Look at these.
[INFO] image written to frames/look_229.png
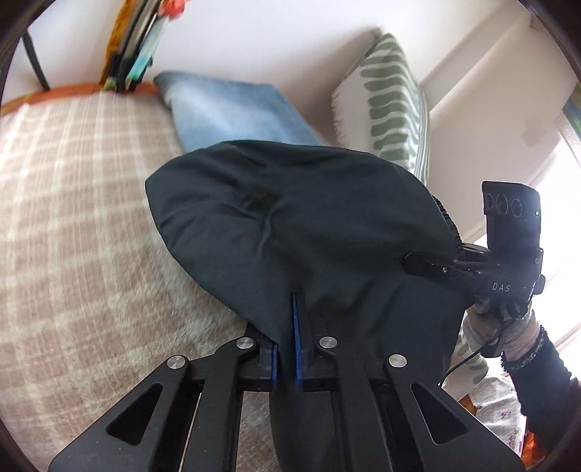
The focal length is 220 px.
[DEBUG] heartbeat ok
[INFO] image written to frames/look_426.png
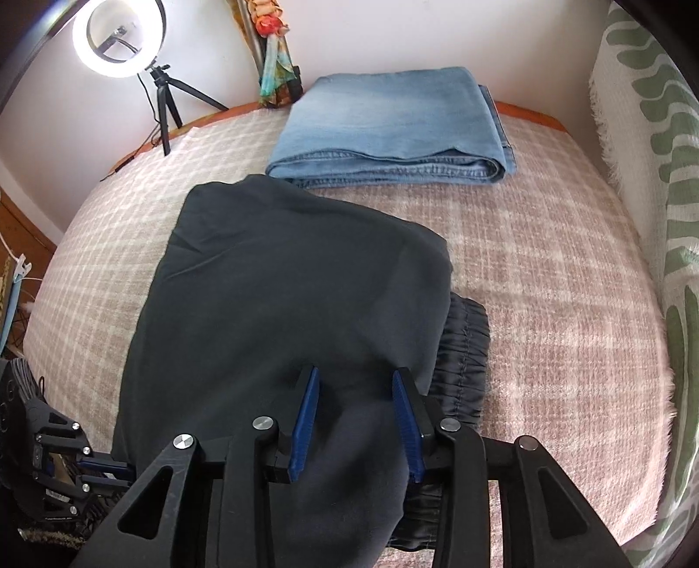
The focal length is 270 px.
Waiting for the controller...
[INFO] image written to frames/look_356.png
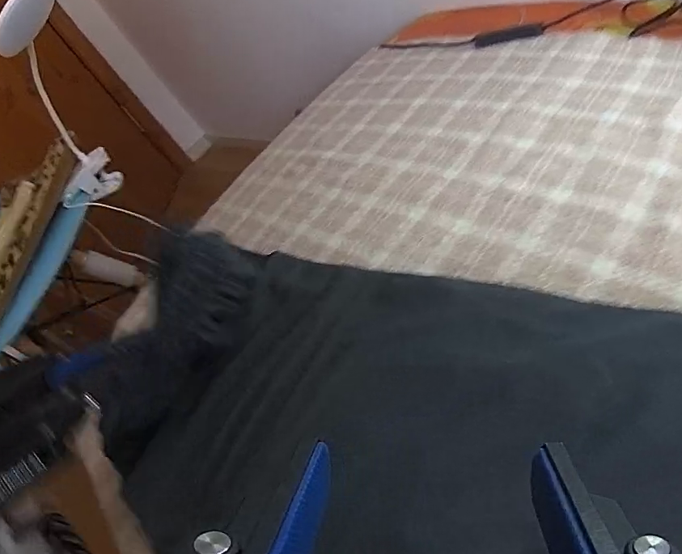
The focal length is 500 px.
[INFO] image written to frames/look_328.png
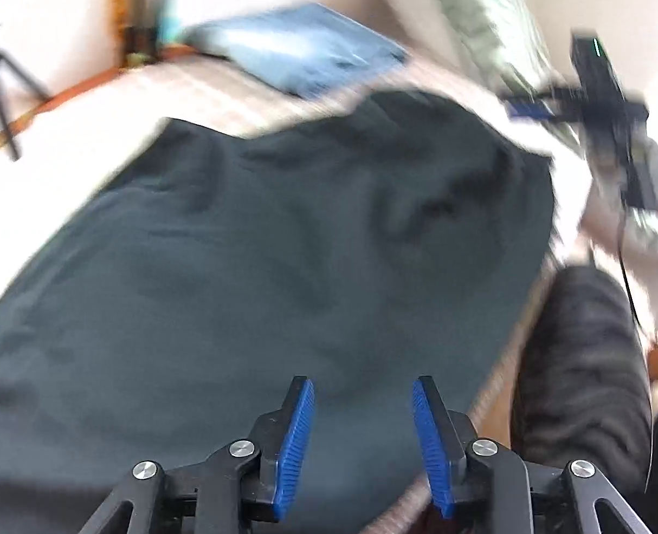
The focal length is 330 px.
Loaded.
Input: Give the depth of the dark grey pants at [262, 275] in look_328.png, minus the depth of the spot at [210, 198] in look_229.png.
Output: 3.7 inches
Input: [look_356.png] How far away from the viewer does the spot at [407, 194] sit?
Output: approx. 13.2 inches
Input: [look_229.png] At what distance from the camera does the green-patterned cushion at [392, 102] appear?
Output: approx. 18.0 inches
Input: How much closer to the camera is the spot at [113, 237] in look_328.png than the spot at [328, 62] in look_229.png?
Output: 9.4 inches
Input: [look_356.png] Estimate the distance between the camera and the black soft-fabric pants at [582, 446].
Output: approx. 6.8 inches
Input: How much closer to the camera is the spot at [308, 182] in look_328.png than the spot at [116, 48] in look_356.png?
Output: 39.3 inches
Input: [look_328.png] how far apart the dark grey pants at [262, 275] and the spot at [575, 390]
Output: approx. 10.1 inches
